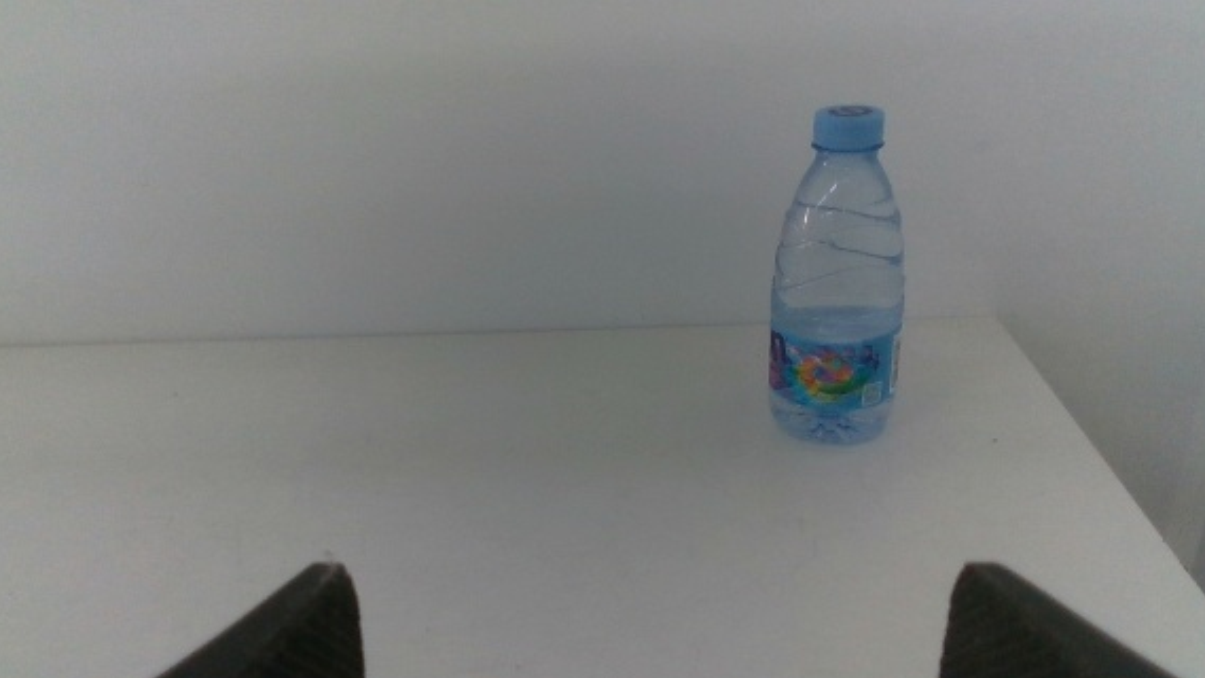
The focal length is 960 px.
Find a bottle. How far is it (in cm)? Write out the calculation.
Location: (839, 253)
Edges: (832, 442), (844, 107)
Apparent size = sqrt((844 - 832)^2 + (442 - 107)^2) = 335 px
Actual size: about 16.6 cm
Distance = focal length * actual size / apparent size = 960 * 16.6 / 335 = 47.6 cm
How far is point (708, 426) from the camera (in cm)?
53.0
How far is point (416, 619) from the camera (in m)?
0.397
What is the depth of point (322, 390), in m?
0.593
